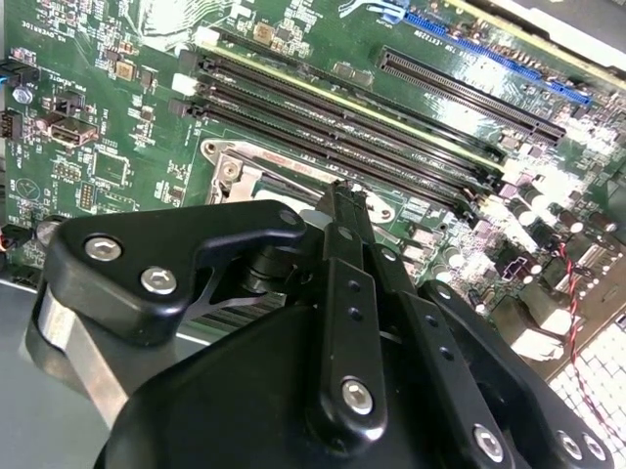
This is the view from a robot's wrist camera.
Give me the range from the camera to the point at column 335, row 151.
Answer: 18.3 cm.
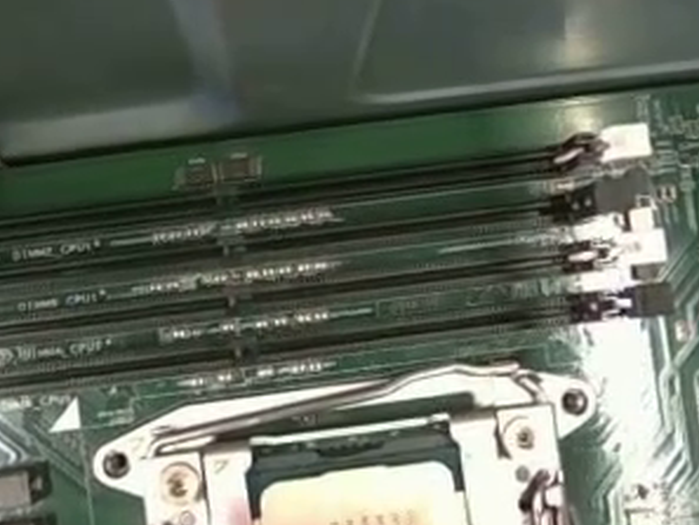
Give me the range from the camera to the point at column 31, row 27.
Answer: 12.9 cm.
